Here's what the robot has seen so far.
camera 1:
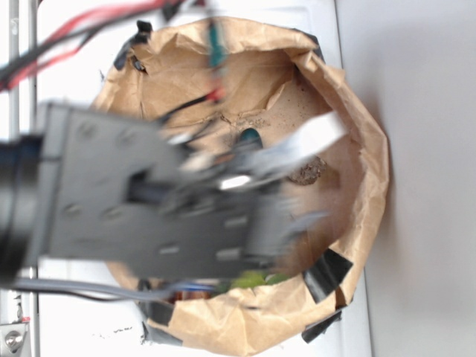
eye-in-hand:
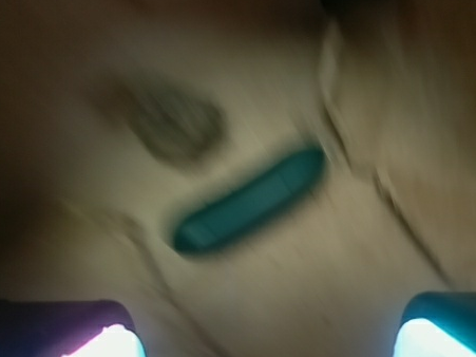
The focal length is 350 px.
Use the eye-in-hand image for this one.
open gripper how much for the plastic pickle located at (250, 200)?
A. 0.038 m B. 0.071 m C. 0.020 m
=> C
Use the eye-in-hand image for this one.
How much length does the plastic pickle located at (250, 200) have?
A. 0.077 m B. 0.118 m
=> A
